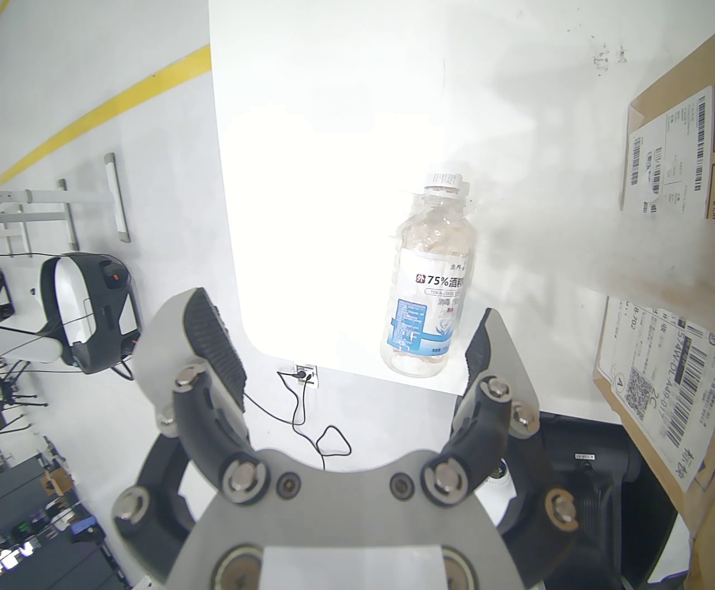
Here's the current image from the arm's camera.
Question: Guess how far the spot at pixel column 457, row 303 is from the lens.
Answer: That's 23.0 centimeters.

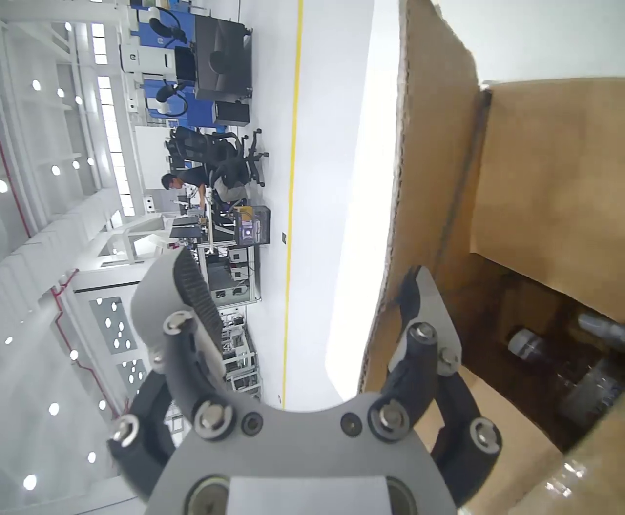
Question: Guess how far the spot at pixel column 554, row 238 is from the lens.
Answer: That's 13.3 centimeters.

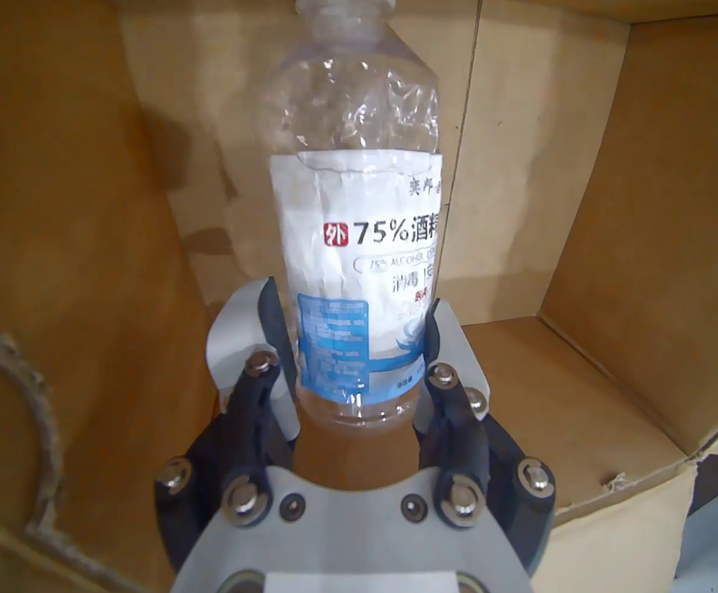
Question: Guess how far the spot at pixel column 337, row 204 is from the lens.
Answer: That's 8.2 centimeters.

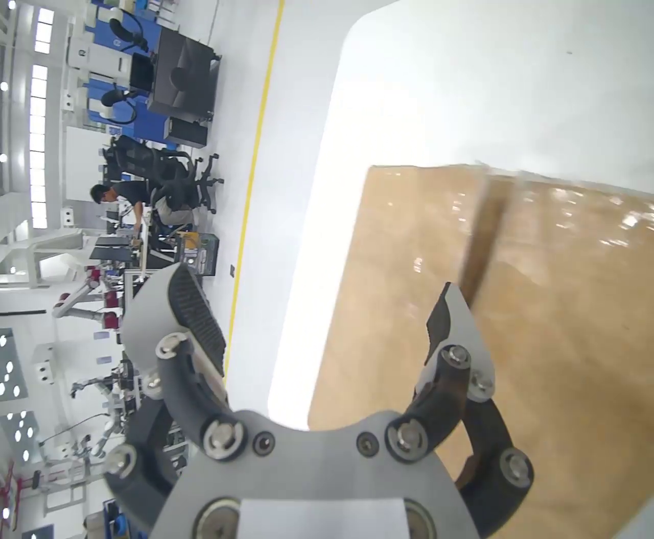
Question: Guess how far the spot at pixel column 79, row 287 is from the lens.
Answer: That's 283.0 centimeters.

